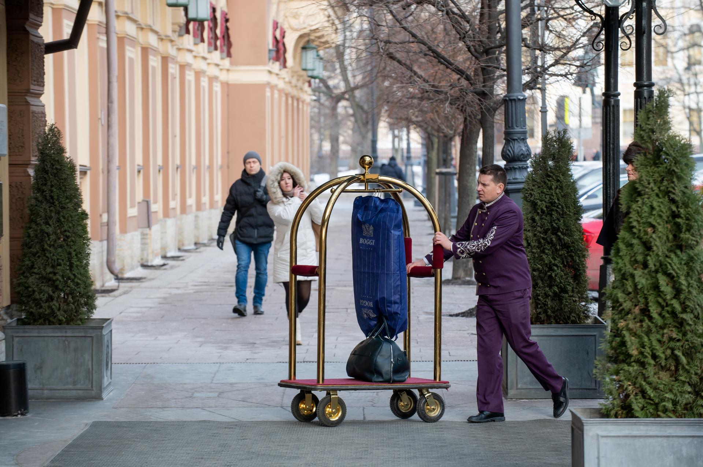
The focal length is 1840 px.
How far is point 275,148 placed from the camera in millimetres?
55740

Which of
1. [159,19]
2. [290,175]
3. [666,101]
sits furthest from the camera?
[159,19]

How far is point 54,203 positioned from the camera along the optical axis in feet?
41.9

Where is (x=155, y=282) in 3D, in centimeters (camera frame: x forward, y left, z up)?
(2701, 289, -72)

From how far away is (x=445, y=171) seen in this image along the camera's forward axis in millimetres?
39269

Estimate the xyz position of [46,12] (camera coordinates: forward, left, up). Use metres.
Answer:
(22.47, 3.74, 2.71)

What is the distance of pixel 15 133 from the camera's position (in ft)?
49.9

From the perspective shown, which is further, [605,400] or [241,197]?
[241,197]

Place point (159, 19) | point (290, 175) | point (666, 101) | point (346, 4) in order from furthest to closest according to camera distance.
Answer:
point (159, 19), point (346, 4), point (290, 175), point (666, 101)

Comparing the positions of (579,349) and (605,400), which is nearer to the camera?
(605,400)

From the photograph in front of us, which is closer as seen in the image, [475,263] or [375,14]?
[475,263]

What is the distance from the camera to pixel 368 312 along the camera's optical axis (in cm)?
1150

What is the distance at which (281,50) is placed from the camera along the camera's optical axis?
2172 inches

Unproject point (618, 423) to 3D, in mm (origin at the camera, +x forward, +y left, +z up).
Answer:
(7582, -1105, -786)

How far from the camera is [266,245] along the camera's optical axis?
20497 mm

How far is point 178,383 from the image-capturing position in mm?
14027

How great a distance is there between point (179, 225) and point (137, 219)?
7.22 m

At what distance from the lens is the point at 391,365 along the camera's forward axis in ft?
37.3

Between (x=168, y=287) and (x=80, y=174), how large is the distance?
2.26 m

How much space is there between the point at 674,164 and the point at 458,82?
653 inches

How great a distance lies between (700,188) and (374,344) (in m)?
3.79

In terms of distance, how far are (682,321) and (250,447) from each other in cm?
350

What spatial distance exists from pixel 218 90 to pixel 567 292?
3431cm
